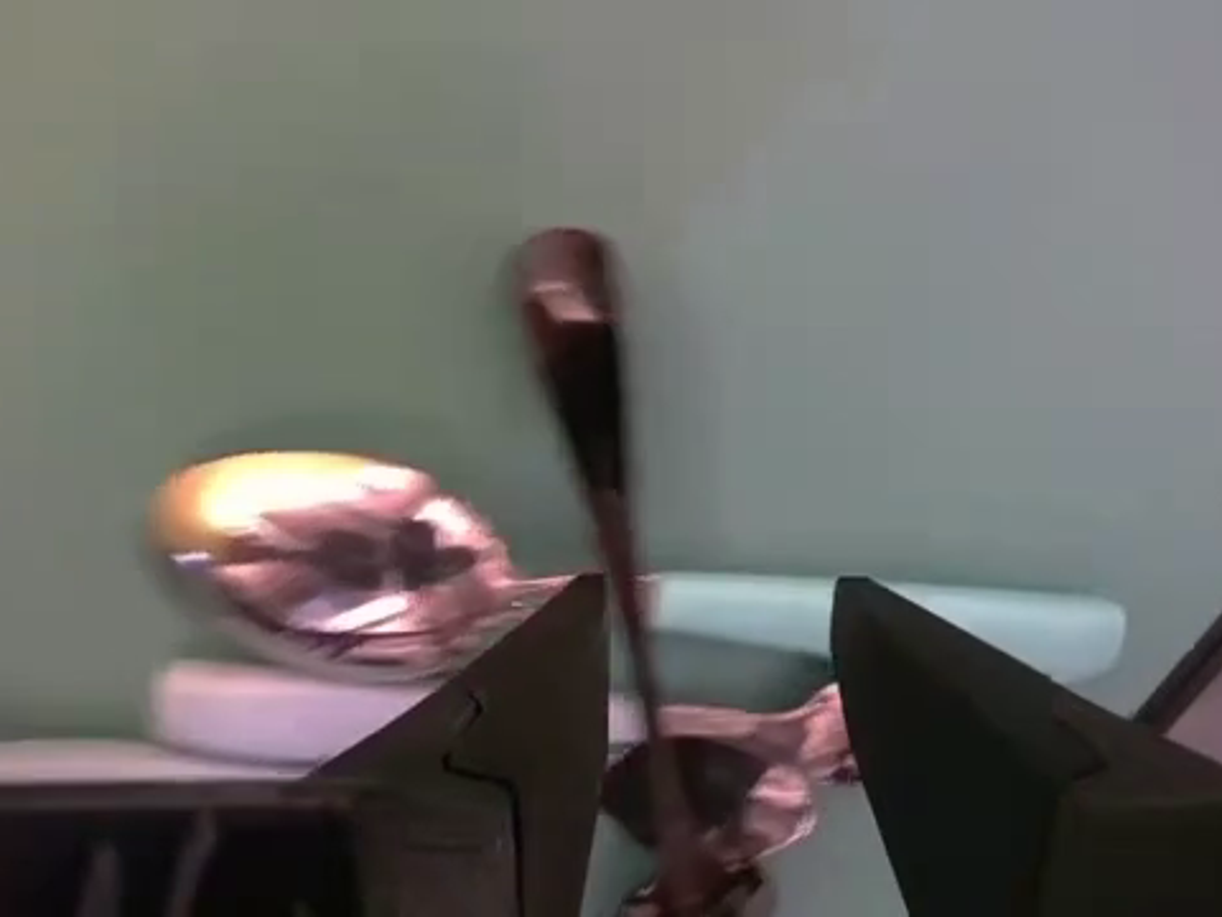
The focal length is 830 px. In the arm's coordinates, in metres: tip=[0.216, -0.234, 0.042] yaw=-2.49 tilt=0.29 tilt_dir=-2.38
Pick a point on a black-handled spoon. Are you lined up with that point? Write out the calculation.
Black-handled spoon: at (584, 383)
Where the gripper would land: (635, 493)
Error right in the picture ≈ -0.009 m
Error up in the picture ≈ 0.022 m
Picture right, in the arm's axes = (cos(yaw), sin(yaw)) = (cos(-2.49), sin(-2.49)) = (-0.795, -0.606)
Picture up, in the arm's axes = (-sin(yaw), cos(yaw)) = (0.606, -0.795)
Move = error right × picture right + error up × picture up = -0.009 × (-0.795, -0.606) + 0.022 × (0.606, -0.795) = (0.020, -0.012) m
Target = tip + move = (0.216, -0.234) + (0.020, -0.012) = (0.236, -0.246) m
Distance to move = √(0.020² + (-0.012)²) = 0.023 m
Lined up (within 0.02 m)? 0.023 ≥ 0.02, so no
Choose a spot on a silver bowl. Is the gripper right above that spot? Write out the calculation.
Silver bowl: at (327, 541)
Where the gripper would land: (635, 493)
Error right in the picture ≈ -0.054 m
Error up in the picture ≈ -0.003 m
Picture right, in the arm's axes = (cos(yaw), sin(yaw)) = (cos(-2.49), sin(-2.49)) = (-0.795, -0.606)
Picture up, in the arm's axes = (-sin(yaw), cos(yaw)) = (0.606, -0.795)
Move = error right × picture right + error up × picture up = -0.054 × (-0.795, -0.606) + (-0.003) × (0.606, -0.795) = (0.041, 0.035) m
Target = tip + move = (0.216, -0.234) + (0.041, 0.035) = (0.257, -0.199) m
Distance to move = √(0.041² + 0.035²) = 0.054 m
Lined up (within 0.02 m)? 0.054 ≥ 0.02, so no
